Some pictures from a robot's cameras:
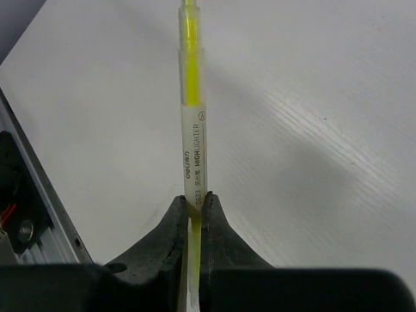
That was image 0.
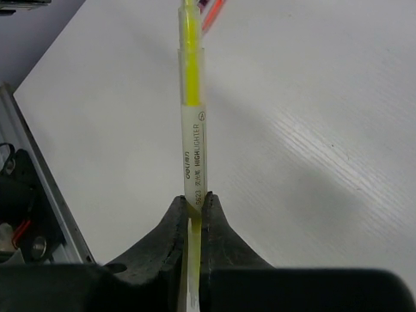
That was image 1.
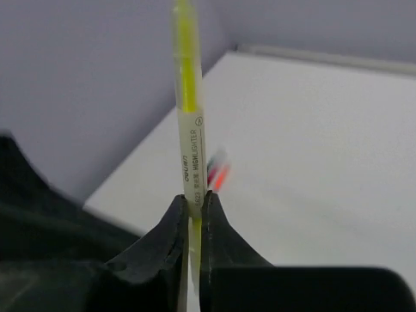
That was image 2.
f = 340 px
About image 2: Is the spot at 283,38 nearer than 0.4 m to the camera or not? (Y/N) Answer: N.
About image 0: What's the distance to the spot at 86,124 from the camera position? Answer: 0.451 m.
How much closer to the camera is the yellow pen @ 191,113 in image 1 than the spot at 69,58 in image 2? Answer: 0.485 m.
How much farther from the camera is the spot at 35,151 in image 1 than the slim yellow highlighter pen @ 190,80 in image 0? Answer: 0.412 m.
